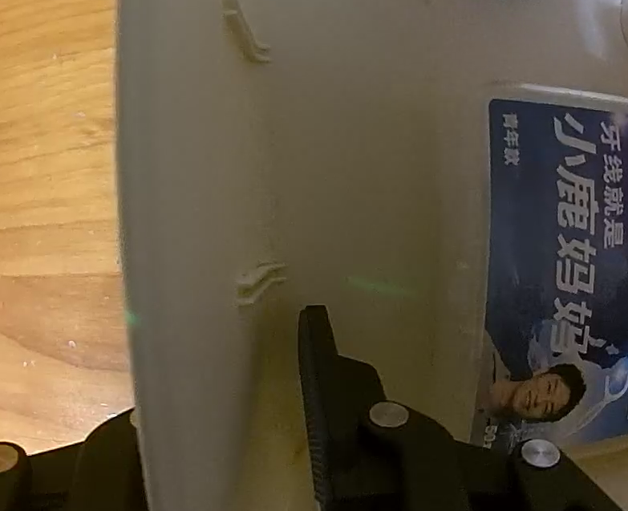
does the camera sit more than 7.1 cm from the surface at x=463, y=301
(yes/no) yes
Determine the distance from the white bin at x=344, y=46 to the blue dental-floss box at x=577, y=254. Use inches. Looks like 4.4 in.
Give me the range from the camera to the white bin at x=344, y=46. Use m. Depth: 0.173 m.
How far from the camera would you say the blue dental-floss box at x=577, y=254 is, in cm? The blue dental-floss box at x=577, y=254 sits about 14.5 cm away.
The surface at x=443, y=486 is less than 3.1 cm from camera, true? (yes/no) no
